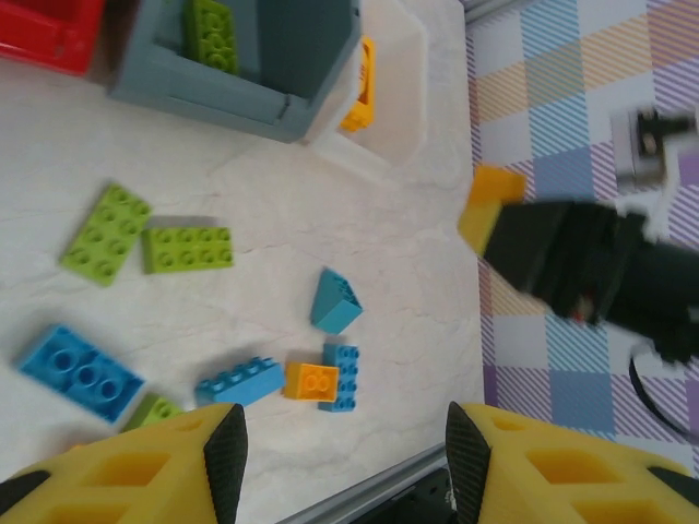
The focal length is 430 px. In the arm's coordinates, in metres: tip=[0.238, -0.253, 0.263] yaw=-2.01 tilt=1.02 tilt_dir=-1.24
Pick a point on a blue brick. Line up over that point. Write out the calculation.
Blue brick: at (61, 359)
Where the gripper would land: (38, 374)
Error right in the image ≈ 0.011 m
Error up in the image ≈ 0.007 m
Image right, in the arm's axes = (cos(yaw), sin(yaw)) = (cos(-2.01), sin(-2.01)) = (-0.425, -0.905)
Image up, in the arm's axes = (-sin(yaw), cos(yaw)) = (0.905, -0.425)
Move = error right * image right + error up * image up = 0.011 * (-0.425, -0.905) + 0.007 * (0.905, -0.425) = (0.002, -0.013) m
Goal = tip + move = (0.238, -0.253) + (0.002, -0.013) = (0.240, -0.266) m
Distance to move = sqrt(0.002^2 + (-0.013)^2) = 0.013 m
Already lined up (within 0.02 m)? 0.013 < 0.02, so yes
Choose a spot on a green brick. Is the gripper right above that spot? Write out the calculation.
Green brick: at (101, 248)
Where the gripper would land: (38, 374)
Error right in the image ≈ 0.029 m
Error up in the image ≈ 0.078 m
Image right, in the arm's axes = (cos(yaw), sin(yaw)) = (cos(-2.01), sin(-2.01)) = (-0.425, -0.905)
Image up, in the arm's axes = (-sin(yaw), cos(yaw)) = (0.905, -0.425)
Move = error right * image right + error up * image up = 0.029 * (-0.425, -0.905) + 0.078 * (0.905, -0.425) = (0.058, -0.059) m
Goal = tip + move = (0.238, -0.253) + (0.058, -0.059) = (0.296, -0.312) m
Distance to move = sqrt(0.058^2 + (-0.059)^2) = 0.083 m
Lined up (within 0.02 m)? 0.083 >= 0.02, so no
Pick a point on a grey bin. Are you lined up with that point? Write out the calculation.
Grey bin: at (295, 44)
Where the gripper would land: (38, 374)
Error right in the image ≈ 0.144 m
Error up in the image ≈ 0.263 m
Image right, in the arm's axes = (cos(yaw), sin(yaw)) = (cos(-2.01), sin(-2.01)) = (-0.425, -0.905)
Image up, in the arm's axes = (-sin(yaw), cos(yaw)) = (0.905, -0.425)
Move = error right * image right + error up * image up = 0.144 * (-0.425, -0.905) + 0.263 * (0.905, -0.425) = (0.177, -0.242) m
Goal = tip + move = (0.238, -0.253) + (0.177, -0.242) = (0.415, -0.495) m
Distance to move = sqrt(0.177^2 + (-0.242)^2) = 0.300 m
Lined up (within 0.02 m)? 0.300 >= 0.02, so no
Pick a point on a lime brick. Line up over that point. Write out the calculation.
Lime brick: at (208, 16)
Where the gripper would land: (38, 374)
Error right in the image ≈ 0.079 m
Error up in the image ≈ 0.265 m
Image right, in the arm's axes = (cos(yaw), sin(yaw)) = (cos(-2.01), sin(-2.01)) = (-0.425, -0.905)
Image up, in the arm's axes = (-sin(yaw), cos(yaw)) = (0.905, -0.425)
Move = error right * image right + error up * image up = 0.079 * (-0.425, -0.905) + 0.265 * (0.905, -0.425) = (0.206, -0.184) m
Goal = tip + move = (0.238, -0.253) + (0.206, -0.184) = (0.444, -0.437) m
Distance to move = sqrt(0.206^2 + (-0.184)^2) = 0.276 m
Already lined up (within 0.02 m)? 0.276 >= 0.02, so no
